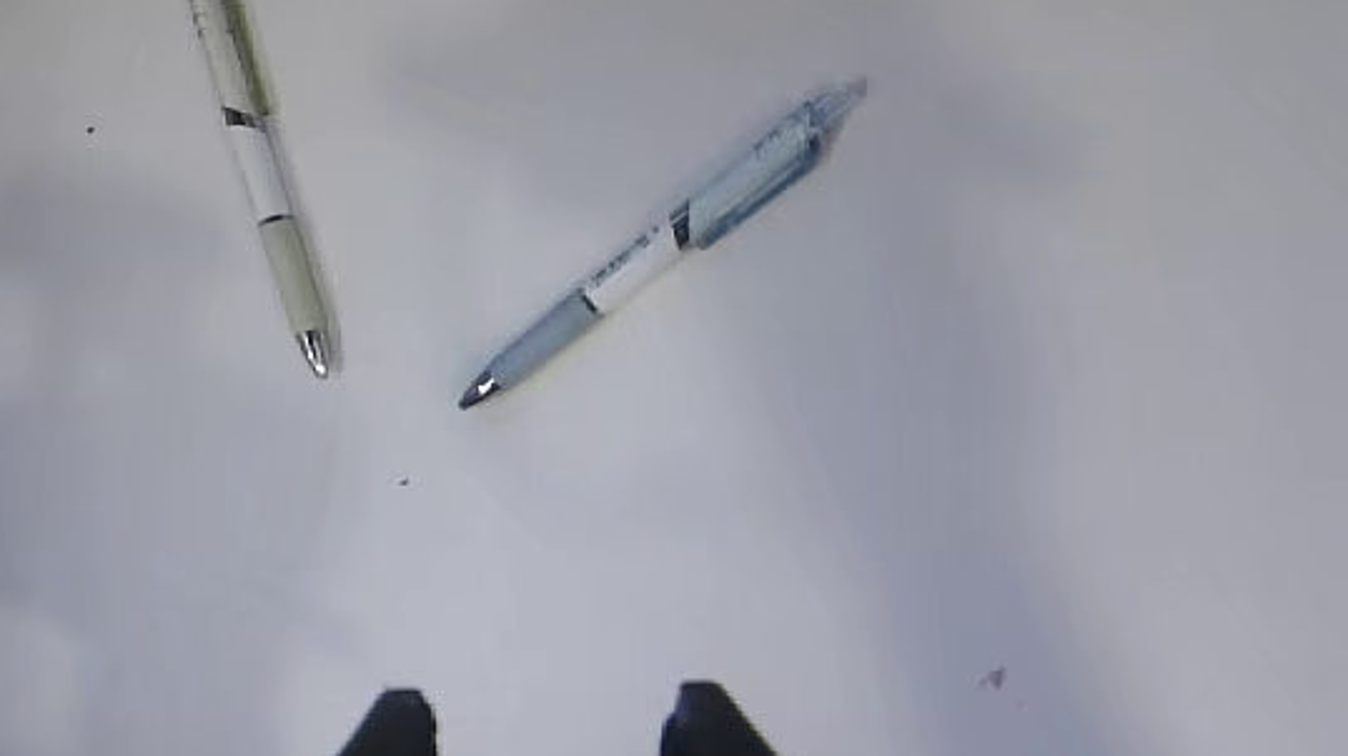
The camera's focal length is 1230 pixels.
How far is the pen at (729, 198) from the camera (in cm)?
36.0
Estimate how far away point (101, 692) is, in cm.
46.3
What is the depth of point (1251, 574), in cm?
32.1
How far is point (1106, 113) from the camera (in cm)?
32.3
